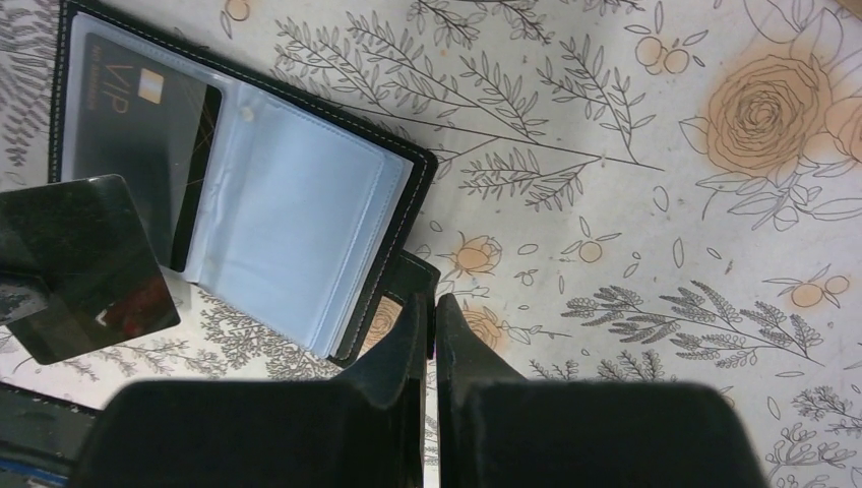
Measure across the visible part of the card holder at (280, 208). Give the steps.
True span ≈ 15.2 cm
Opposite edges: (53, 100), (395, 263)
Apparent span = √((395 - 53)² + (263 - 100)²) = 379 px
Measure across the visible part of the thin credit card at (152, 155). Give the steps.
True span ≈ 5.5 cm
Opposite edges: (77, 139), (205, 167)
Apparent span = √((205 - 77)² + (167 - 139)²) = 131 px
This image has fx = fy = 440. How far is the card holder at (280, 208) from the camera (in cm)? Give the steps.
Depth = focal length · true span / apparent span = 440 · 15.2 / 379 = 17.6 cm
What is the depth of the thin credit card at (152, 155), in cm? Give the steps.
Depth = focal length · true span / apparent span = 440 · 5.5 / 131 = 18.5 cm
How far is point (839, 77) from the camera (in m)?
0.150
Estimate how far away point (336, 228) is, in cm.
18.0
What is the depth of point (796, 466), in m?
0.207
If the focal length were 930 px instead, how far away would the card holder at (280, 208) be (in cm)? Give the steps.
Depth = focal length · true span / apparent span = 930 · 15.2 / 379 = 37.3 cm
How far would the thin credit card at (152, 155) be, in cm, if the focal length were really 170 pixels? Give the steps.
Depth = focal length · true span / apparent span = 170 · 5.5 / 131 = 7.1 cm
